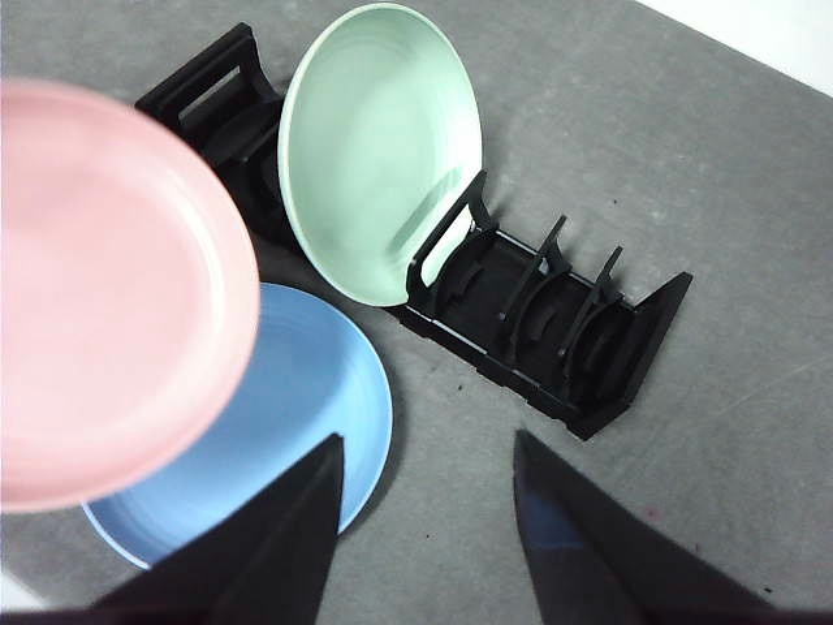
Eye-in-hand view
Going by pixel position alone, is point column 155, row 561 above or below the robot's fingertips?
below
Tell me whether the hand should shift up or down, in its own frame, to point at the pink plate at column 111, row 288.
down
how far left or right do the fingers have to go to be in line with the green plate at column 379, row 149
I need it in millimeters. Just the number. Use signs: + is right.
-34
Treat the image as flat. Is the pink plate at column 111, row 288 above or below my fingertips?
above
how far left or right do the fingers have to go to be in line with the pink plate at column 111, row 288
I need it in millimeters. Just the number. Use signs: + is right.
-166
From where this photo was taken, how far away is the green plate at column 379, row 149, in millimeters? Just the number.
424
